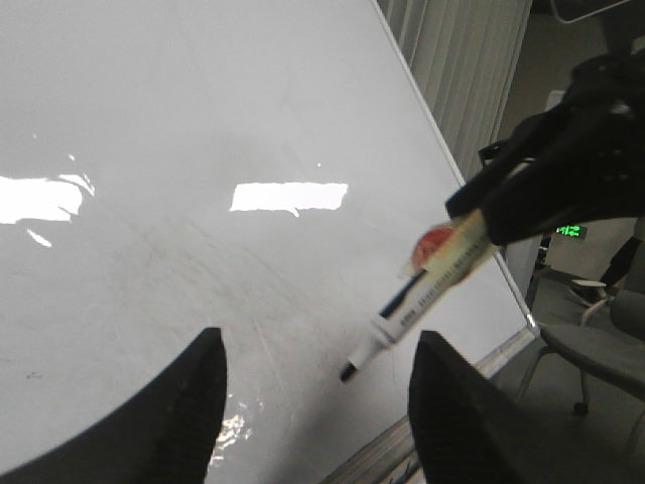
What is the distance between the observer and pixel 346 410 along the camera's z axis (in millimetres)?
318

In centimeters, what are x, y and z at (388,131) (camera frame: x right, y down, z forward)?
(7.7, -10.6, 58.5)

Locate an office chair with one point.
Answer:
(605, 342)

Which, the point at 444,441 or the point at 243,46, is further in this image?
the point at 243,46

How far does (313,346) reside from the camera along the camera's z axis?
0.321 m

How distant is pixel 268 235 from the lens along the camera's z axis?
33.6 cm

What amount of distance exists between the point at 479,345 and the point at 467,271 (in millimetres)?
332

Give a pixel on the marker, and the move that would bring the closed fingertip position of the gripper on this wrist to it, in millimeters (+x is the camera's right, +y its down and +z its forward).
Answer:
(423,304), offset (43, 1, 93)

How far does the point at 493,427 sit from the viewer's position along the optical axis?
7.5 centimetres

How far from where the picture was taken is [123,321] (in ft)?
0.752

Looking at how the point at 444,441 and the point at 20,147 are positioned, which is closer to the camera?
the point at 444,441

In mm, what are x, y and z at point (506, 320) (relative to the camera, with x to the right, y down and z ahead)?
(222, 119, 605)

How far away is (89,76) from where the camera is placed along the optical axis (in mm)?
275

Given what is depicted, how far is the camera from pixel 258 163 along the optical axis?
362 millimetres

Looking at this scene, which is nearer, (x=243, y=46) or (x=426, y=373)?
(x=426, y=373)

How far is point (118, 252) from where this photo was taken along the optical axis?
0.796 ft

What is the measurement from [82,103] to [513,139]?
226 millimetres

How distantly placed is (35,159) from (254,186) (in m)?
0.143

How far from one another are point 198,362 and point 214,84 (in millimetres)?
302
